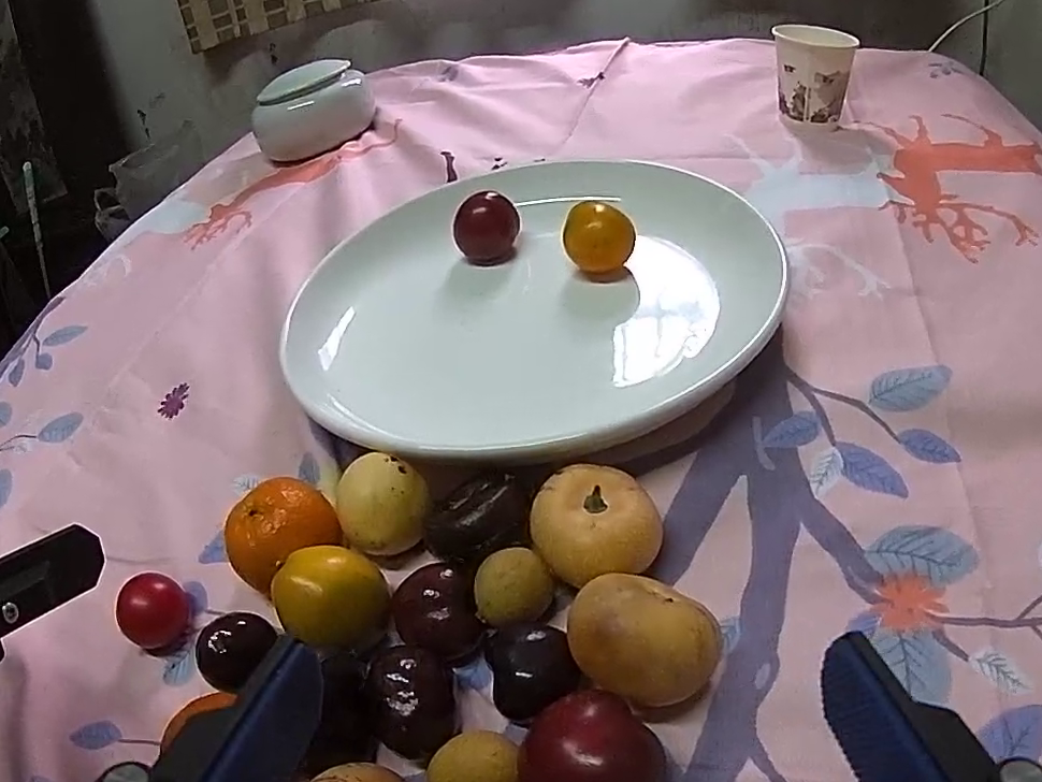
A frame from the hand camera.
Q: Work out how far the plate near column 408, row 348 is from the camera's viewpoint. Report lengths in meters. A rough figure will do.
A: around 0.33 m
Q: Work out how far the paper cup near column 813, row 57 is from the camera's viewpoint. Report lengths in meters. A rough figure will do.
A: around 0.42 m
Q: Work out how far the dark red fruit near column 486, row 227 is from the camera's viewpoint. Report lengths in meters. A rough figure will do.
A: around 0.36 m
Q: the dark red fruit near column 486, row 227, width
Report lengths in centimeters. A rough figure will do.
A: around 4 cm
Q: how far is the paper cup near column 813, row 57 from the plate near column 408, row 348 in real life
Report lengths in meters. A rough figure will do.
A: around 0.39 m
